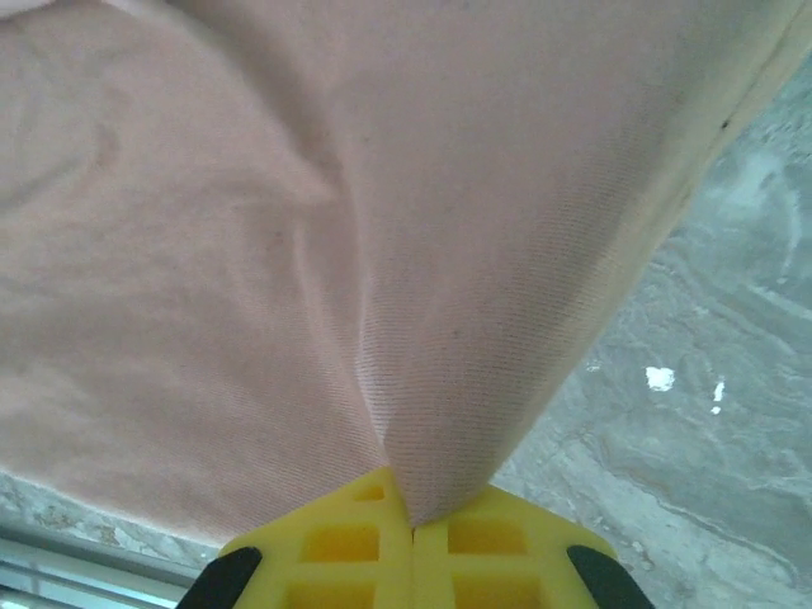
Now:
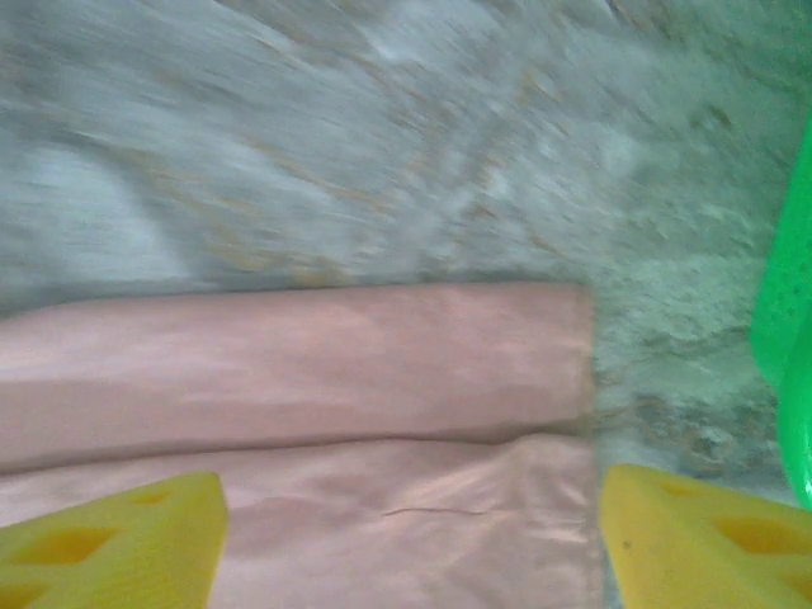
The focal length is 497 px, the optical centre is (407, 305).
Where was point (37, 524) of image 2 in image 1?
on the gripper
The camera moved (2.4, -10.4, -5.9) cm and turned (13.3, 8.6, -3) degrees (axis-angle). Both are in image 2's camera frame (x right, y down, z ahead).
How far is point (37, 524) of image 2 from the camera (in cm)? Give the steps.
In image 1: it moves with the camera, so can't triangulate
Estimated depth: about 7.1 cm
